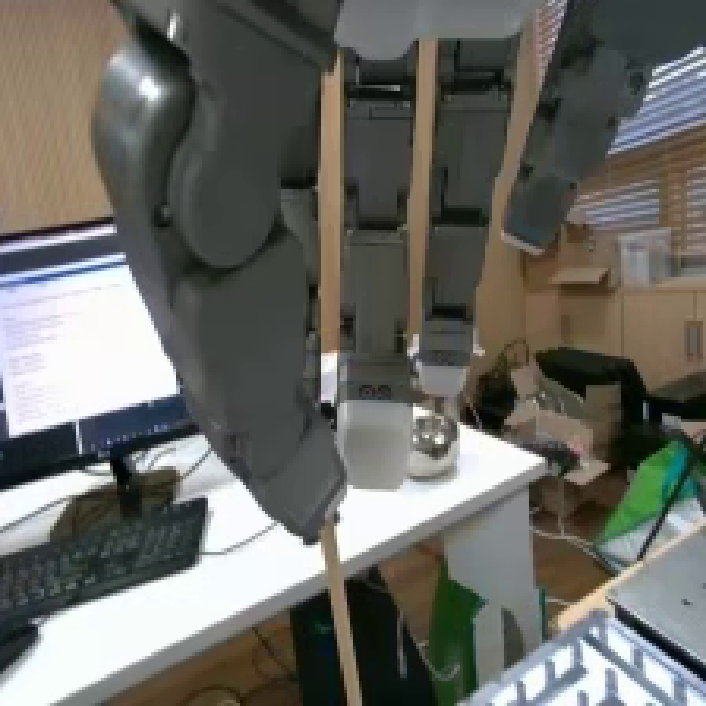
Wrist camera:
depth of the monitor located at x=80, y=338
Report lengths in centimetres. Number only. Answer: 76.6
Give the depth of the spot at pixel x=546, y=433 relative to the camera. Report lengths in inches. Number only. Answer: 83.1
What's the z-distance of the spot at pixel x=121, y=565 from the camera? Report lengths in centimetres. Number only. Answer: 59.6
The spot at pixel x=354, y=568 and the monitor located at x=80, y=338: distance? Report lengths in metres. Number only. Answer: 0.582
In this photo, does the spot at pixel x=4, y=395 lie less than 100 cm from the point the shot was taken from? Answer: yes
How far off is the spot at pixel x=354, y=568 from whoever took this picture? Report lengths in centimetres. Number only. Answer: 55.1
